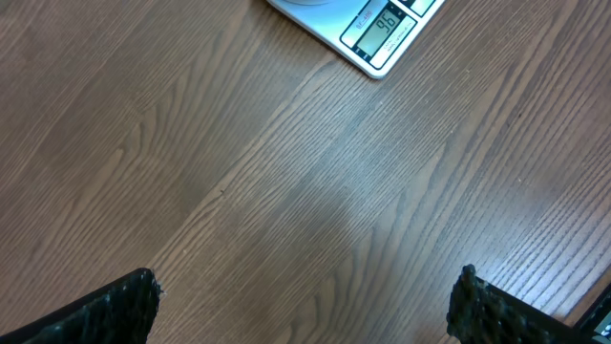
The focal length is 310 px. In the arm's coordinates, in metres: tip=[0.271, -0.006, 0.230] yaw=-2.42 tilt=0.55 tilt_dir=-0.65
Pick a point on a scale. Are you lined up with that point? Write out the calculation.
Scale: pixel (369, 29)
Spot straight below the gripper: (332, 223)
Error right in the picture ≈ 0.038 m
Error up in the picture ≈ 0.207 m
Picture right, in the arm's axes = (cos(yaw), sin(yaw)) = (cos(-2.42), sin(-2.42)) = (-0.751, -0.661)
Picture up, in the arm's axes = (-sin(yaw), cos(yaw)) = (0.661, -0.751)
Move = error right * picture right + error up * picture up = 0.038 * (-0.751, -0.661) + 0.207 * (0.661, -0.751) = (0.108, -0.181) m
Goal = tip + move = (0.271, -0.006) + (0.108, -0.181) = (0.379, -0.187) m
Distance to move = sqrt(0.108^2 + (-0.181)^2) = 0.211 m
Lined up (within 0.02 m)? 0.211 >= 0.02, so no
